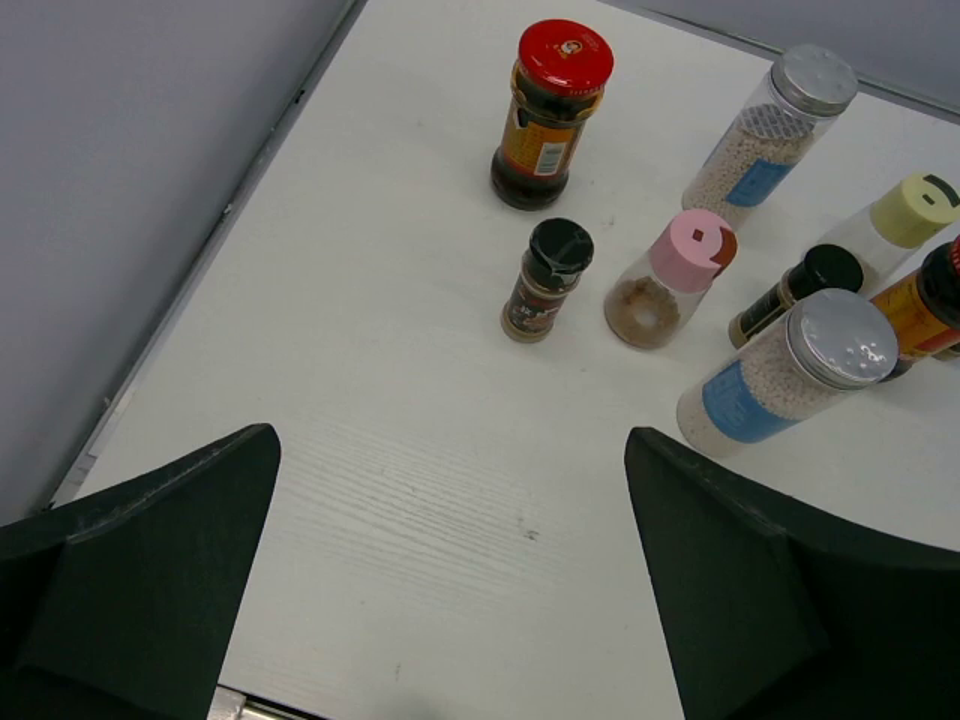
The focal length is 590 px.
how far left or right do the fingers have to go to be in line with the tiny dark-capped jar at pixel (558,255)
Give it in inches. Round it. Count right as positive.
2
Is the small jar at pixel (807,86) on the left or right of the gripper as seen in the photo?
right
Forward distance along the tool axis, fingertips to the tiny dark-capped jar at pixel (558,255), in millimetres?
196
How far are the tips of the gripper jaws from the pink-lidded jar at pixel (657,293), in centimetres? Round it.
29
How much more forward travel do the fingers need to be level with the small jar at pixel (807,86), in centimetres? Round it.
31
